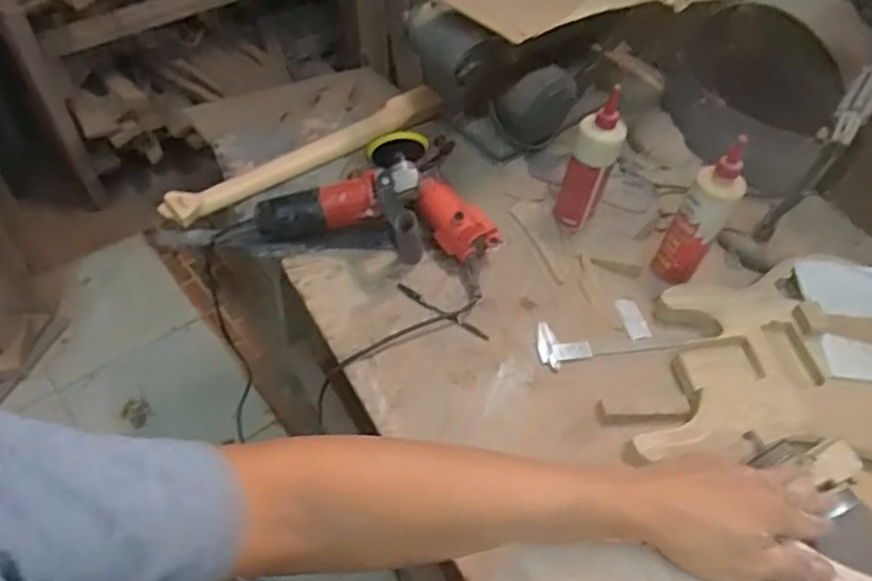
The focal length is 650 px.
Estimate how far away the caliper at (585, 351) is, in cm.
93.7
